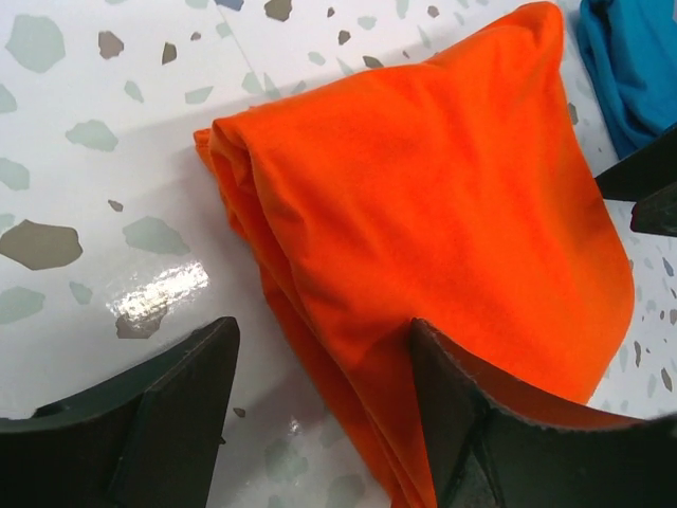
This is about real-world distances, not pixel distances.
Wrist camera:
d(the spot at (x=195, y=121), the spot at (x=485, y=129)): 123 mm
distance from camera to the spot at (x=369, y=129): 143 mm
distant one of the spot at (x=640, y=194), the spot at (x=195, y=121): the spot at (x=640, y=194)
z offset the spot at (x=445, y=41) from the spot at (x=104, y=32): 106 mm
